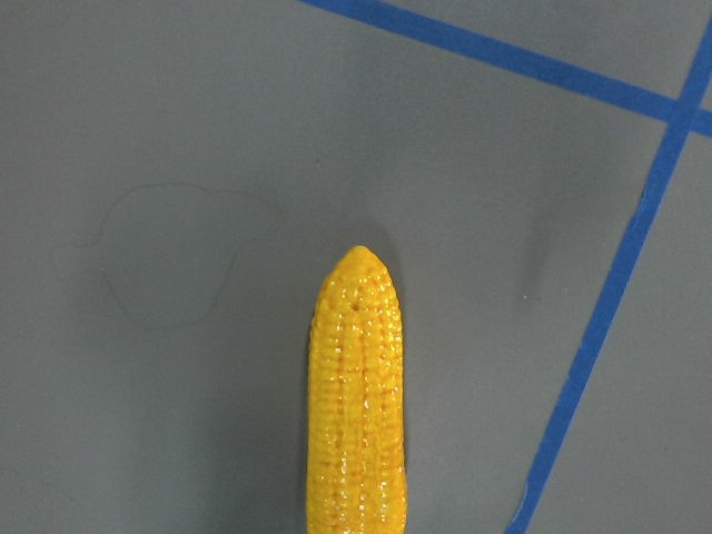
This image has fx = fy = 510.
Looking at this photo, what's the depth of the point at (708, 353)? 236 millimeters.
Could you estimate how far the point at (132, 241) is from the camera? 232 millimeters.
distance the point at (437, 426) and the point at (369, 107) 150 millimeters.
